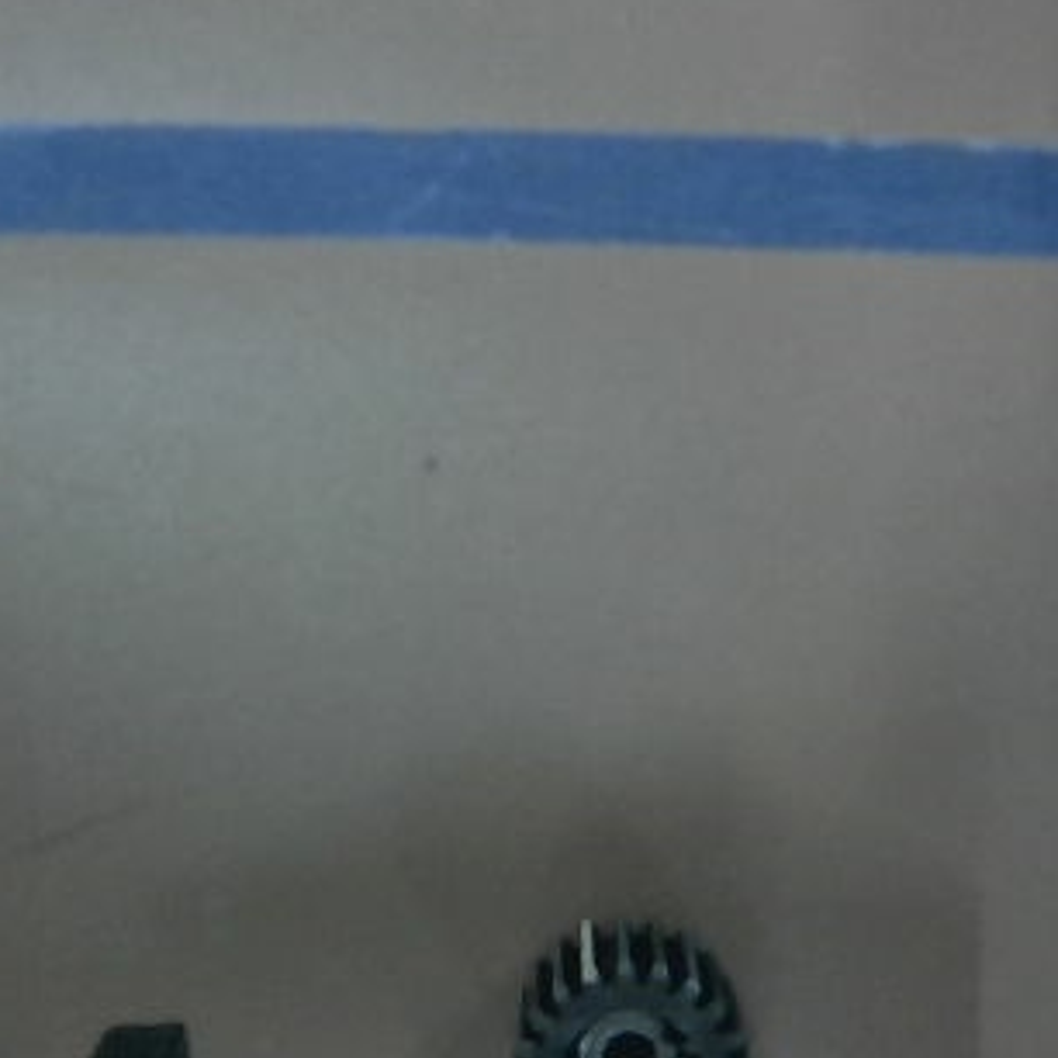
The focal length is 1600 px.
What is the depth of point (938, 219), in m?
0.14
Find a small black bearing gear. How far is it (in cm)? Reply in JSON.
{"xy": [627, 1032], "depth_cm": 15.1}
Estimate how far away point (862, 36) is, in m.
0.14
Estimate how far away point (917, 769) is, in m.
0.15
